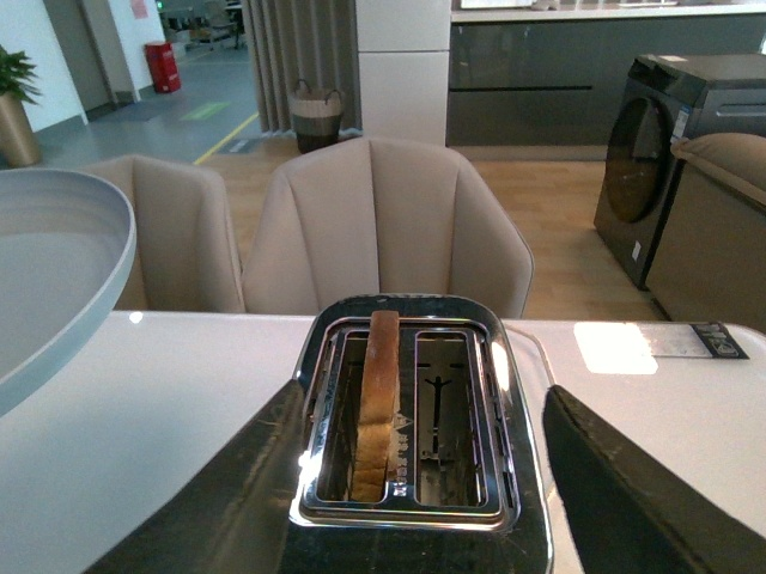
Query: Please work out how wide the bread is. Answer in centimeters. No need to be exact. Just the number.
Result: 2
Query: camera to the bread distance pls
Answer in centimeters. No need to be exact. Just the number.
Result: 27
Query: What's the distance to the plate from the camera position? Answer in centimeters. No need to be exact. Just the number.
Result: 25
